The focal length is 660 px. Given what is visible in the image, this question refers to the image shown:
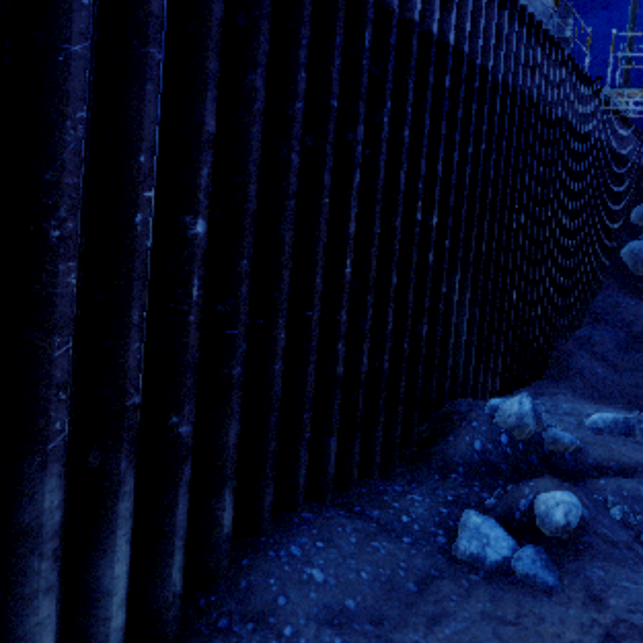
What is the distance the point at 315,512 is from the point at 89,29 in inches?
167

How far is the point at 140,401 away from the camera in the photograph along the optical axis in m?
4.16

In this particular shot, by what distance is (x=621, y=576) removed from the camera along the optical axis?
607 cm

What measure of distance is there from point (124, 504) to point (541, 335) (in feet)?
36.1

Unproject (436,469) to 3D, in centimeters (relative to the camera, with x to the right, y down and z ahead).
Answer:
(126, 155, 753)

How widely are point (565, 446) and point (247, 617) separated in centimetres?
466

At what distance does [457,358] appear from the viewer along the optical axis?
911 centimetres

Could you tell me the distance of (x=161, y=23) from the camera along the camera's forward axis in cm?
347

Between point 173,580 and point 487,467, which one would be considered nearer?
point 173,580

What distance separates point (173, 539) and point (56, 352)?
67.5 inches

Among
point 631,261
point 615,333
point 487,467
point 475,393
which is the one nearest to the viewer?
point 487,467

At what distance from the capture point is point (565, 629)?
531 cm

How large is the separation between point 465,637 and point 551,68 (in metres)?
9.53

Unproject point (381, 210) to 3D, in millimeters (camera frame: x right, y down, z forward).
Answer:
(600, -1157, 6532)

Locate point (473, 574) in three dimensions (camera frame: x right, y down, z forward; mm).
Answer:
(1270, 2045, 5880)

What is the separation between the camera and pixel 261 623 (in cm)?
483

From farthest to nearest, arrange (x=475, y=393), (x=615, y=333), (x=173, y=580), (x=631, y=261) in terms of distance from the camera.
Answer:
(x=631, y=261), (x=615, y=333), (x=475, y=393), (x=173, y=580)

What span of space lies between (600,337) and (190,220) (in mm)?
14882

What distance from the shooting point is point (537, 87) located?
35.2 feet

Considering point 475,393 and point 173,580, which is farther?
point 475,393

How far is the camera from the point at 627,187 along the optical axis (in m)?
22.9

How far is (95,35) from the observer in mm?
3289

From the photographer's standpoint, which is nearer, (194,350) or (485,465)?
(194,350)
